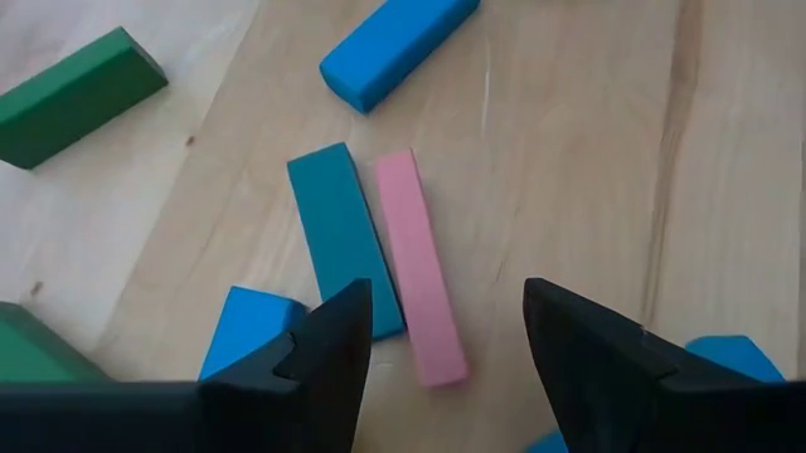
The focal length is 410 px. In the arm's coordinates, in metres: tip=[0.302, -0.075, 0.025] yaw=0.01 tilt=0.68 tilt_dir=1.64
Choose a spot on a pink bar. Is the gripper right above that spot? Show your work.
Pink bar: at (418, 267)
Spot straight below the gripper: (442, 308)
Error right in the picture ≈ -0.007 m
Error up in the picture ≈ 0.013 m
Picture right, in the arm's axes = (cos(yaw), sin(yaw)) = (cos(0.01), sin(0.01)) = (1.000, 0.010)
Picture up, in the arm's axes = (-sin(yaw), cos(yaw)) = (-0.010, 1.000)
Move = error right × picture right + error up × picture up = -0.007 × (1.000, 0.010) + 0.013 × (-0.010, 1.000) = (-0.007, 0.013) m
Goal = tip + move = (0.302, -0.075) + (-0.007, 0.013) = (0.295, -0.062) m
Length of the move = √((-0.007)² + 0.013²) = 0.015 m
Lined up (within 0.02 m)? 0.015 < 0.02, so yes
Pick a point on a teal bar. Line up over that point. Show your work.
Teal bar: at (343, 239)
Spot straight below the gripper: (442, 308)
Error right in the picture ≈ -0.033 m
Error up in the picture ≈ 0.025 m
Picture right, in the arm's axes = (cos(yaw), sin(yaw)) = (cos(0.01), sin(0.01)) = (1.000, 0.010)
Picture up, in the arm's axes = (-sin(yaw), cos(yaw)) = (-0.010, 1.000)
Move = error right × picture right + error up × picture up = -0.033 × (1.000, 0.010) + 0.025 × (-0.010, 1.000) = (-0.033, 0.025) m
Goal = tip + move = (0.302, -0.075) + (-0.033, 0.025) = (0.269, -0.050) m
Length of the move = √((-0.033)² + 0.025²) = 0.041 m
Lined up to begin with (within 0.02 m)? 0.041 ≥ 0.02, so no
